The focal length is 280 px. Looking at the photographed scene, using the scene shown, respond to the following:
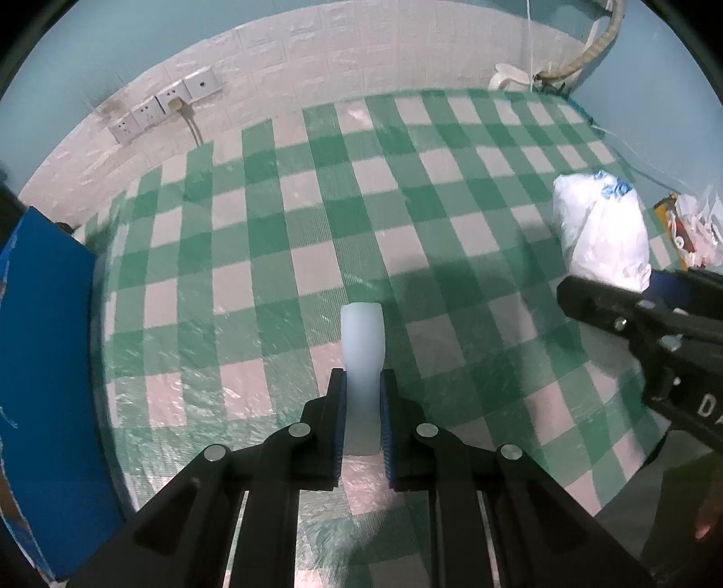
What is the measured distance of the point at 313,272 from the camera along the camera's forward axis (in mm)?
182

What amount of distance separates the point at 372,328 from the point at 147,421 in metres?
0.163

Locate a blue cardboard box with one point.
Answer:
(40, 362)

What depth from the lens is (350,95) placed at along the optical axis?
2.119 ft

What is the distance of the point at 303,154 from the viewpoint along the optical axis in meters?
0.208

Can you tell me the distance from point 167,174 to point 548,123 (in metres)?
0.426

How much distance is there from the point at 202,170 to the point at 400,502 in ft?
0.969

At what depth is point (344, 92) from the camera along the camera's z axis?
633 millimetres

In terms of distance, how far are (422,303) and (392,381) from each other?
0.077m

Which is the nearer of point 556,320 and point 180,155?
point 556,320

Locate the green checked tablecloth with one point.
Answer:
(280, 253)

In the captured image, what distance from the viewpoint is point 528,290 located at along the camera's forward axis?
0.579 feet

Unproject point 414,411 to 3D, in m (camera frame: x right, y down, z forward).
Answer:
(0.020, 0.038, 0.094)

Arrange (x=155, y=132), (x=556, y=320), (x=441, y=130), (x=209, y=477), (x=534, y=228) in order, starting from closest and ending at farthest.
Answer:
(x=209, y=477) → (x=556, y=320) → (x=534, y=228) → (x=441, y=130) → (x=155, y=132)

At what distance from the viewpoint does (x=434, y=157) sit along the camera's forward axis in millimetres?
211

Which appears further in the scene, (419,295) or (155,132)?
(155,132)

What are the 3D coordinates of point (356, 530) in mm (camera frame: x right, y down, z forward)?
(-2, 129, 120)

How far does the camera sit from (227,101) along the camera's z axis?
1.745ft

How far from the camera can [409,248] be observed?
0.619 feet

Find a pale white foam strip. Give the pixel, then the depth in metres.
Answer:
(361, 348), 0.126 metres
